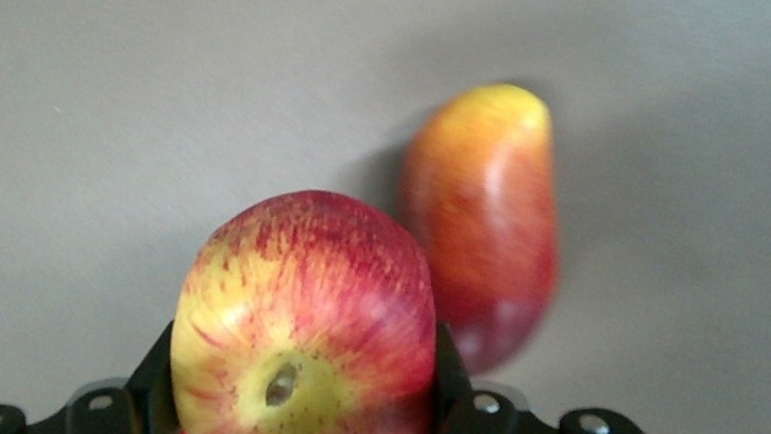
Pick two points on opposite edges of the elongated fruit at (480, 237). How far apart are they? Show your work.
Real size ≈ 11.0 cm
Edge pixels: (472, 90), (488, 371)
Size in the image = √((488 − 472)² + (371 − 90)²) = 281 px
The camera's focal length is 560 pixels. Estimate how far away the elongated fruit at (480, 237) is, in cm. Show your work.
Depth = focal length × real size ÷ size in the image = 560 × 11.0 ÷ 281 = 21.9 cm
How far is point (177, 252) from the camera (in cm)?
28.1
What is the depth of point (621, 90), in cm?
24.7
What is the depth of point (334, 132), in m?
0.27
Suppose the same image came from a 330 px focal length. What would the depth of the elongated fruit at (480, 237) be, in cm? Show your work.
Depth = focal length × real size ÷ size in the image = 330 × 11.0 ÷ 281 = 12.9 cm
